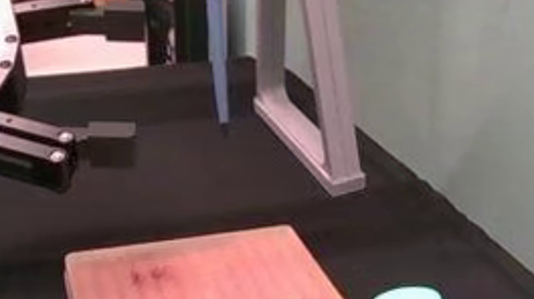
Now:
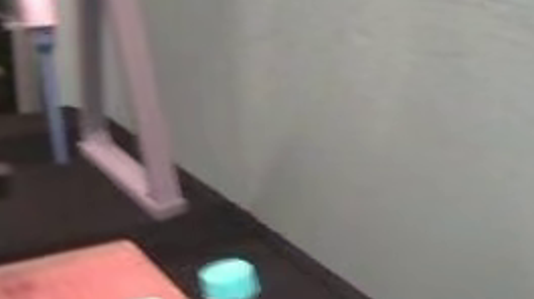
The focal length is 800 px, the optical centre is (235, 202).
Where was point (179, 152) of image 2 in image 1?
[365, 116]
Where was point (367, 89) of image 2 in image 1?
out of view
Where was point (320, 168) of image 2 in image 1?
[532, 144]
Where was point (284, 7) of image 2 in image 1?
out of view
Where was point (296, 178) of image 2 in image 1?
[501, 153]
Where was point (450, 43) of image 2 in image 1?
out of view
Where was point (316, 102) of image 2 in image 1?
out of view
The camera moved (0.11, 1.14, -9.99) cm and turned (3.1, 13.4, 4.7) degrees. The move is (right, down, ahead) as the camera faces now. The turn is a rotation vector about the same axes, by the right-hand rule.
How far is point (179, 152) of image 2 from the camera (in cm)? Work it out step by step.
Same point in image 1: (365, 116)
Lens distortion: small
Without the rotation = (365, 116) rotated by (-3.1, -13.4, -4.7) degrees = (171, 158)
Shift in x = 171 - 179 = -8 px, too small to triangulate
Estimated depth ~ 131.9 cm
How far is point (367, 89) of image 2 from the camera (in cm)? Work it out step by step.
Same point in image 1: out of view, so can't triangulate
Estimated depth ~ 90.8 cm
